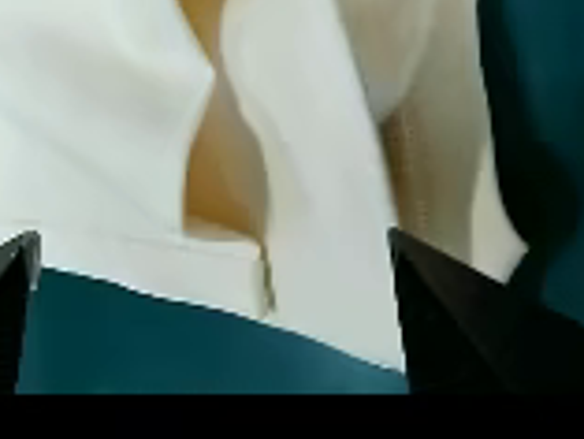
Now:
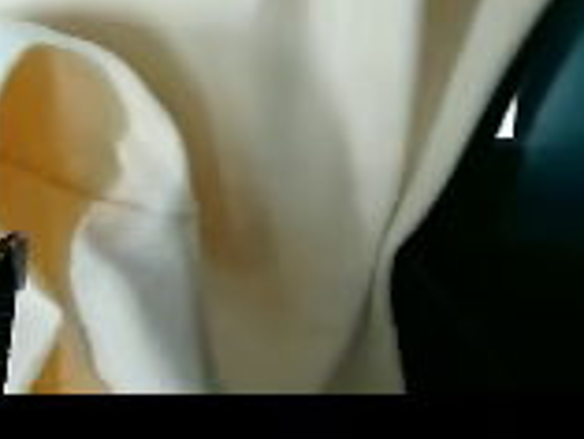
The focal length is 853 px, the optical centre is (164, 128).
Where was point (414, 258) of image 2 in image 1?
on the gripper
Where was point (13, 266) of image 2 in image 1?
on the gripper
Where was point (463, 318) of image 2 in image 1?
on the gripper
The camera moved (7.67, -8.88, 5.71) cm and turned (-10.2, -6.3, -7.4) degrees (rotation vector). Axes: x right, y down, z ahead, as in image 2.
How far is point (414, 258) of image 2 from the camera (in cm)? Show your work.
In image 1: it moves with the camera, so can't triangulate
Depth by eye ≈ 15.1 cm
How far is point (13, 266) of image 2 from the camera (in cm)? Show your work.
In image 1: it moves with the camera, so can't triangulate
Depth by eye ≈ 15.7 cm
